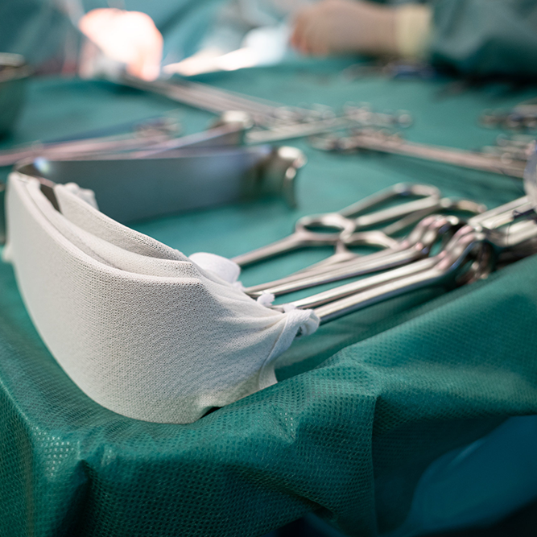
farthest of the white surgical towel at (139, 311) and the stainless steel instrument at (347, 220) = The stainless steel instrument
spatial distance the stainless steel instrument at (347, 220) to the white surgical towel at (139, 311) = 18.2 cm
